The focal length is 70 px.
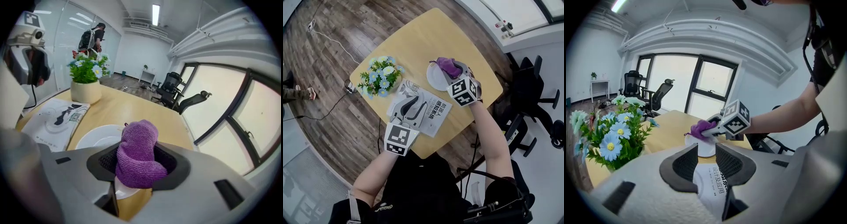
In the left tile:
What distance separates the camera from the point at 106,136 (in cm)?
13.6

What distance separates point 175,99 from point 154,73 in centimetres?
313.6

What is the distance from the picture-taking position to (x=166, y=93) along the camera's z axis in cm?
181.5

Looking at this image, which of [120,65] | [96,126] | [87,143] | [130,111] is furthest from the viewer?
[120,65]

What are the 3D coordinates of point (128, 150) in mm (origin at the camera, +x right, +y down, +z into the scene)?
(-10, 44, 64)

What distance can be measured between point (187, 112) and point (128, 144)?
7.001ft

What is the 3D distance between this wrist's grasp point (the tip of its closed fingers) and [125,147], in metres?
0.041

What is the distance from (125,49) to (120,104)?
4454mm

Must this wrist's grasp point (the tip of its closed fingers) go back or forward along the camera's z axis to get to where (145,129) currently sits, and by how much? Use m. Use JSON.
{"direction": "back", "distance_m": 0.024}

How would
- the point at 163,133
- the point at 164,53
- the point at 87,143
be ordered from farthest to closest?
the point at 164,53 > the point at 163,133 > the point at 87,143

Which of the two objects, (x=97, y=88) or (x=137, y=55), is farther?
(x=137, y=55)

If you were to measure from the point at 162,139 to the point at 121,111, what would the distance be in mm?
167

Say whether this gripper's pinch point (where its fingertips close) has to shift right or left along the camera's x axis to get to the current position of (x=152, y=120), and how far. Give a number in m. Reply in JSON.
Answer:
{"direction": "right", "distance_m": 0.059}

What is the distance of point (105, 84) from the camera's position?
7.533 feet

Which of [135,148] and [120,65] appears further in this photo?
[120,65]

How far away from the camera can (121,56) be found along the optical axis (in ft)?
10.746

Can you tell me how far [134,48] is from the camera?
293.2cm

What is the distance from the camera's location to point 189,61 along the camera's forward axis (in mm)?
1825

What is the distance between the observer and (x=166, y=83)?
1.959m

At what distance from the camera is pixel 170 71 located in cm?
299.9

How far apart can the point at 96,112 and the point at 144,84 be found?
3599 mm

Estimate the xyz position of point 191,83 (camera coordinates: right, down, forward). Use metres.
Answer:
(1.765, -0.866, 1.769)

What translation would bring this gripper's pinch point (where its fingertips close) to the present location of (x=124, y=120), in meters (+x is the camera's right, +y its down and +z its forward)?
(-0.036, -0.018, 0.098)

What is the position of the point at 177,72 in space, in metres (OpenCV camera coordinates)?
(1.725, -1.666, 2.474)

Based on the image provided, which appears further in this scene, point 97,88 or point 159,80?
point 159,80

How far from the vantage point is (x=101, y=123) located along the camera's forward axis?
0.556ft

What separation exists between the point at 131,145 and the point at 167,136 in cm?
17.5
